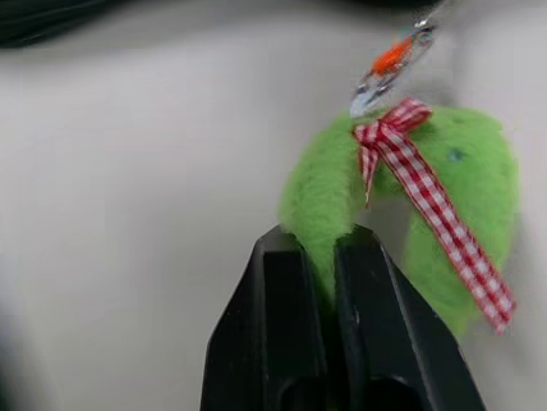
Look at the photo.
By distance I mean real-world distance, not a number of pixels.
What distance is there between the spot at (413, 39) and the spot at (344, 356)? About 3.2 in.
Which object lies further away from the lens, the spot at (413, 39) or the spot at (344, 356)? The spot at (413, 39).
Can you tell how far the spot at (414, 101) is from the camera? About 3.9 in.
